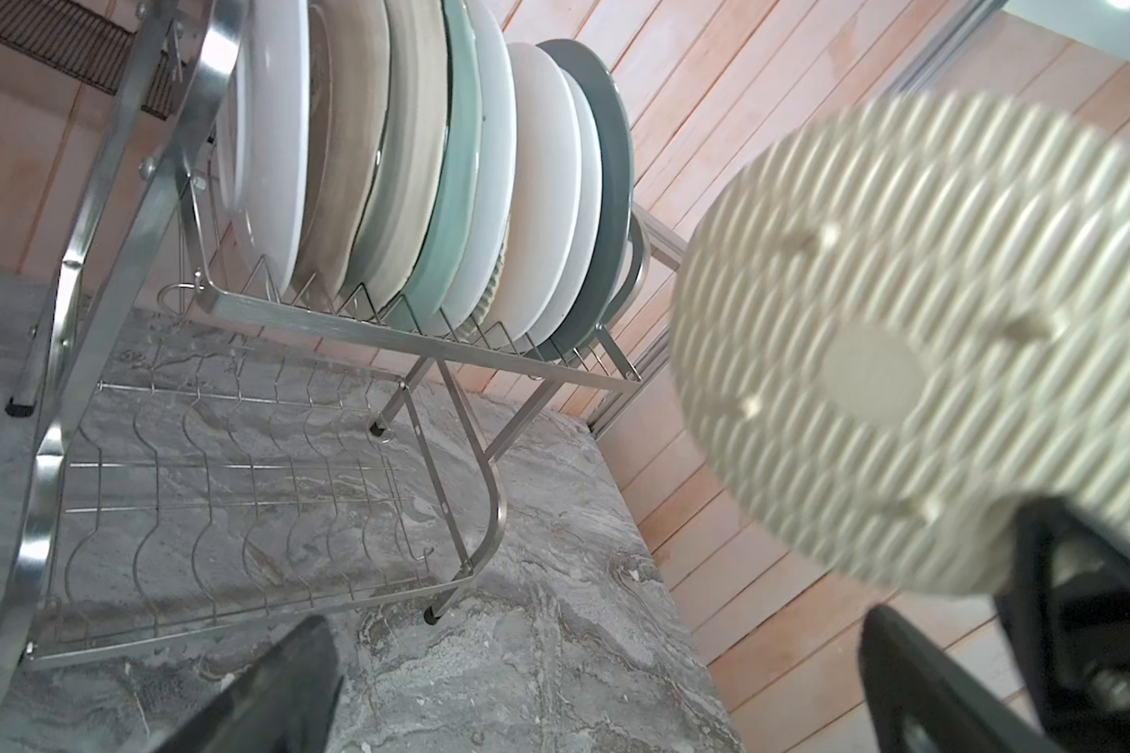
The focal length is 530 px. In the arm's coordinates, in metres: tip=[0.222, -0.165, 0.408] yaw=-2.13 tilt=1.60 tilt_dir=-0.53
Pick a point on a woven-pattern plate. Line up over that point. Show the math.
Woven-pattern plate: pixel (954, 332)
Where the gripper would land: below the picture
Offset right in the picture ~ 0.086 m
Offset up in the picture ~ 0.094 m
Picture right, in the arm's axes = (cos(yaw), sin(yaw)) = (cos(-2.13), sin(-2.13)) = (-0.531, -0.848)
Picture up, in the arm's axes = (-sin(yaw), cos(yaw)) = (0.848, -0.531)
Move = offset right * picture right + offset up * picture up = 0.086 * (-0.531, -0.848) + 0.094 * (0.848, -0.531) = (0.034, -0.123) m
New position = tip + move = (0.222, -0.165) + (0.034, -0.123) = (0.256, -0.288) m
Length of the move = sqrt(0.034**2 + (-0.123)**2) = 0.128 m
Already lined up (within 0.02 m)? 0.128 >= 0.02, so no
